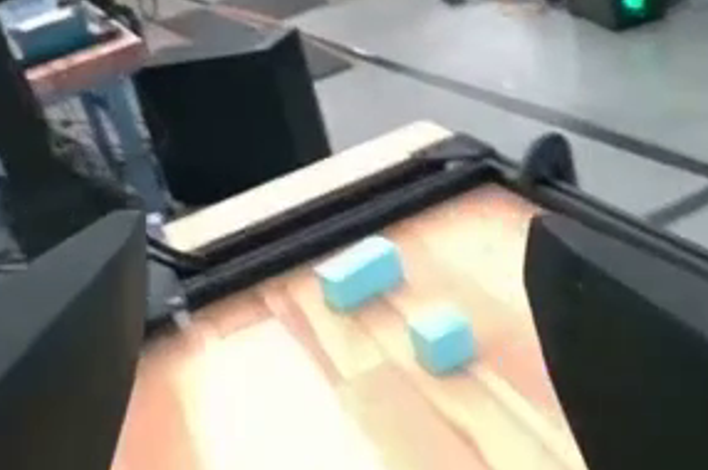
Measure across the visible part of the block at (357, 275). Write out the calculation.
Physical size ≈ 6.5 cm
Opposite edges: (325, 292), (398, 255)
Size in the image = √((398 − 325)² + (292 − 255)²) = 82 px
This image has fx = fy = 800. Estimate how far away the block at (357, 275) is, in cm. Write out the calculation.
Depth = focal length × physical size / size in the image = 800 × 6.5 / 82 = 63.4 cm
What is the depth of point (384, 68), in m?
3.990
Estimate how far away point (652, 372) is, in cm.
7.8
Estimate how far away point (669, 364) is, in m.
0.075
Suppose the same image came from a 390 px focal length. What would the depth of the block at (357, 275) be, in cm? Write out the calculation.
Depth = focal length × physical size / size in the image = 390 × 6.5 / 82 = 30.9 cm
